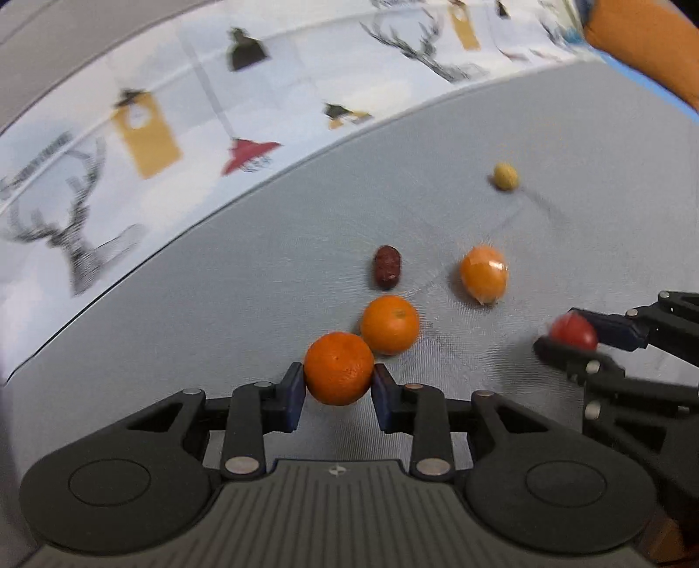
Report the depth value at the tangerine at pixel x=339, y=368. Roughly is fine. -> about 14 cm
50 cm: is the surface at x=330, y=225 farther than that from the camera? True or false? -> false
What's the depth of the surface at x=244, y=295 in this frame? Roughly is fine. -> about 25 cm
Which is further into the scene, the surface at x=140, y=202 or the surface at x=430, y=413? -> the surface at x=140, y=202
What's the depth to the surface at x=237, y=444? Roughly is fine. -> about 7 cm
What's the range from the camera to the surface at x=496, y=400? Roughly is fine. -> about 9 cm
